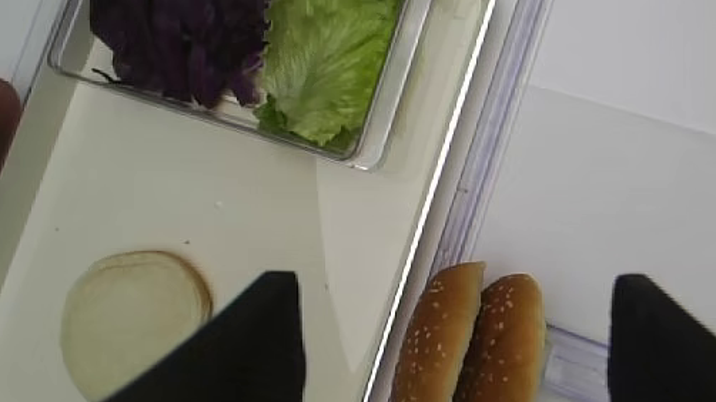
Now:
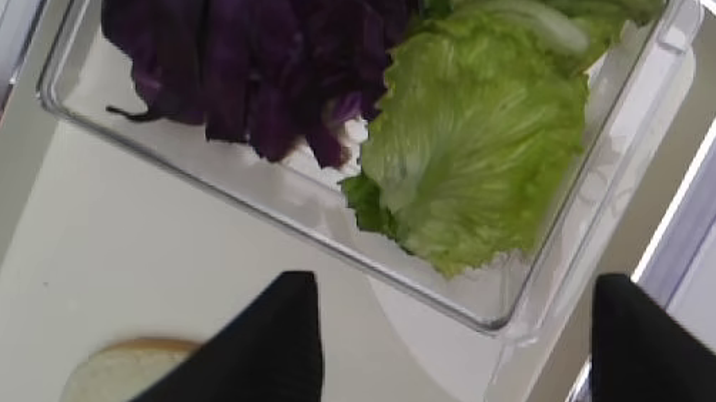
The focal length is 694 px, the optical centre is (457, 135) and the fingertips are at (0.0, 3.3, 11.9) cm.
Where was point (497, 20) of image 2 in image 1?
out of view
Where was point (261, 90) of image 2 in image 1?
[192, 49]
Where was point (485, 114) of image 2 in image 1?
[335, 34]
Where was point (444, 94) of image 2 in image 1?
[307, 27]
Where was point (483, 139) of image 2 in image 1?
[335, 49]
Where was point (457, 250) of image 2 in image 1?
[327, 126]
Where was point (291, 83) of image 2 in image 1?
[209, 38]
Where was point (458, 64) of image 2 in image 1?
[313, 6]
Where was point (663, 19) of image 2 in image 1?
out of view
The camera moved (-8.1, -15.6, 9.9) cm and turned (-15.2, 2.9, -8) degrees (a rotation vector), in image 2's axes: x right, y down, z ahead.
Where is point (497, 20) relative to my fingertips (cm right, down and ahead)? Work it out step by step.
Match in image 1: out of view, so can't triangulate
Depth ≈ 24.4 cm
Right of the camera = (x − centre x) × depth ÷ focal length = (497 − 457) × 24.4 ÷ 694 = 1.4 cm
Down from the camera = (y − centre y) × depth ÷ focal length = (20 − 135) × 24.4 ÷ 694 = -4.0 cm
Offset = (right, down, depth) − fingertips = (1.4, -4.0, 24.4) − (0.0, 3.3, 11.9) = (1.4, -7.3, 12.5) cm
Would closing now pinch that exact spot? no
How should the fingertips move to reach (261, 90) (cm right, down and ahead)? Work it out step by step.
Match in image 1: (192, 49)
Lens distortion: small
With the camera's turn undone = (192, 49) rotated by (15.2, -2.9, 8) degrees = (157, -197)
Disparity in y = -197 − 90 = -287 px
Pixels from centre = -197 − 135 = -332 px
Depth = (focal length × move down − pixels from centre × move ahead) ÷ disparity = (694 × (-15.6) − (-332) × 9.9) ÷ (-287) = (-10826.4 − (-3286.8)) ÷ (-287) = -7539.6 ÷ (-287) = 26.3 cm
Right of the camera = (x − centre x) × depth ÷ focal length = (261 − 457) × 26.3 ÷ 694 = -7.4 cm
Down from the camera = (y − centre y) × depth ÷ focal length = (90 − 135) × 26.3 ÷ 694 = -1.7 cm
Offset = (right, down, depth) − fingertips = (-7.4, -1.7, 26.3) − (0.0, 3.3, 11.9) = (-7.4, -5.0, 14.4) cm
Would closing now pinch that exact spot? no
